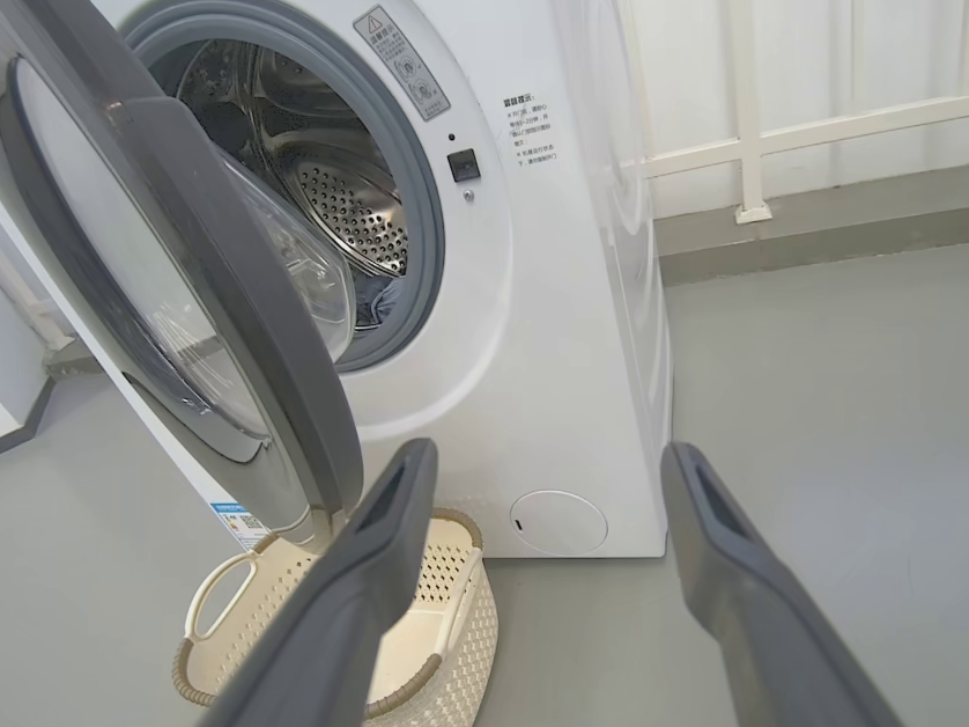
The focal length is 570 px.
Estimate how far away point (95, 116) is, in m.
0.215
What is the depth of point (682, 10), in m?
0.950
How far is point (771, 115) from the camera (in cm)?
102.7
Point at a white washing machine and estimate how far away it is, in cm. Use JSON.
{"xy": [567, 331], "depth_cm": 46.6}
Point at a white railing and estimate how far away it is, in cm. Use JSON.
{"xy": [952, 107], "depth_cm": 96.9}
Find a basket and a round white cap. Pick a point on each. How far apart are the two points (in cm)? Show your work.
Basket: at (450, 643), depth: about 44.6 cm
Round white cap: at (557, 522), depth: about 59.0 cm
Difference in the image plane: about 10.6 cm
Depth difference = 59.0 - 44.6 = 14.4 cm
Straight-line distance = sqrt(difference in the image plane^2 + depth difference^2) = sqrt(10.6^2 + 14.4^2) = 17.9 cm
